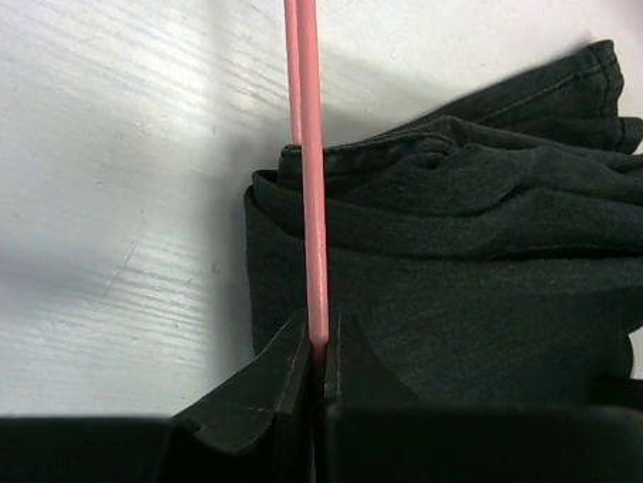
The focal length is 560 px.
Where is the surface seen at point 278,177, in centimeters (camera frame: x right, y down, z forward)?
(-1.5, -2.3, 19.9)

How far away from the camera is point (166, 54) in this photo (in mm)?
183

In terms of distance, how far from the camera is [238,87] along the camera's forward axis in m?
0.197

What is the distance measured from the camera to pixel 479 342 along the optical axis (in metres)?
0.254

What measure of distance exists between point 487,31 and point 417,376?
158 millimetres

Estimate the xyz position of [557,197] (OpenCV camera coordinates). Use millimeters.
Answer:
(104, -19, 240)

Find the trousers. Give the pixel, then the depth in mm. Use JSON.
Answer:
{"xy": [494, 254], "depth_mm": 241}

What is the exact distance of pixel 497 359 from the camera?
0.263 meters

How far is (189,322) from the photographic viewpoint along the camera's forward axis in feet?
0.673

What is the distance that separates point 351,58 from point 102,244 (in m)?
0.115

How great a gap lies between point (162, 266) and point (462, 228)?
0.118 meters

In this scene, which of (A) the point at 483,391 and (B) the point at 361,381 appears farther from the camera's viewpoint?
(A) the point at 483,391

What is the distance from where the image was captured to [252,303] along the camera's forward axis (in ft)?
0.687

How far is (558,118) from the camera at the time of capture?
0.899 feet

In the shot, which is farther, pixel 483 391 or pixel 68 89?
pixel 483 391

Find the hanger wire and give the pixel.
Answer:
(306, 126)

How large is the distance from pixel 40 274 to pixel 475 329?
0.583ft

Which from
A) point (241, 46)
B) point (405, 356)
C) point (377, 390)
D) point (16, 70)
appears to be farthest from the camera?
point (405, 356)

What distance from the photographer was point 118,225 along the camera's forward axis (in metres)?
0.186
